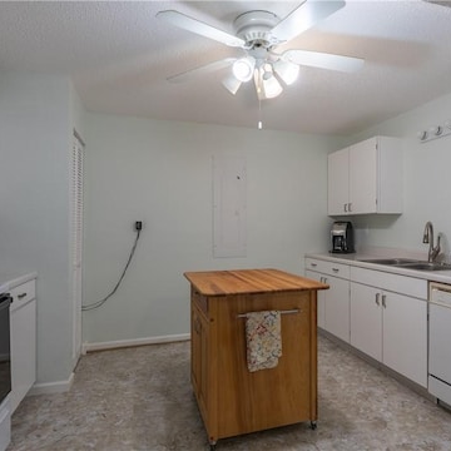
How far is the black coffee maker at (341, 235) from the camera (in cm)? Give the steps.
Edge pixels: (342, 220), (342, 253)
True size ≈ 38.0 cm
Apparent size = 253 − 220 = 33 px
Focal length ≈ 340 px
Distance from the camera = focal length × true size ÷ apparent size = 340 × 38.0 ÷ 33 = 391.5 cm
